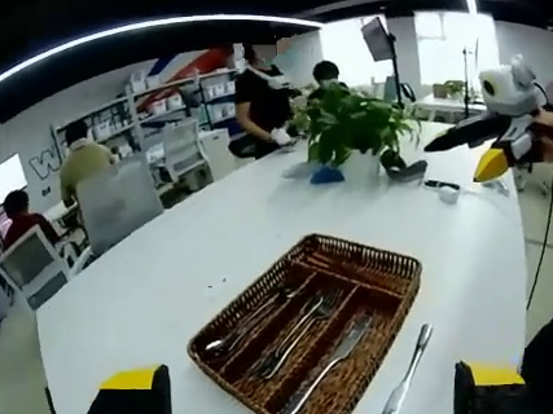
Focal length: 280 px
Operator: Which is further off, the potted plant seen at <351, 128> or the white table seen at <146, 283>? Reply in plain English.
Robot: The potted plant.
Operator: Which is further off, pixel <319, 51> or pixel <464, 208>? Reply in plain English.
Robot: Pixel <319, 51>.
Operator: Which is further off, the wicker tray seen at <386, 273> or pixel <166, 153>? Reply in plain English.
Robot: Pixel <166, 153>.
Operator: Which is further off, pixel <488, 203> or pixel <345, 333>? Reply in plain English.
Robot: Pixel <488, 203>.
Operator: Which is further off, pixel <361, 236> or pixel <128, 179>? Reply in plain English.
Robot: Pixel <128, 179>.
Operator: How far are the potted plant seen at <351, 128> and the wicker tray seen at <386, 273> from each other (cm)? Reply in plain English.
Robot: Somewhere around 45 cm.
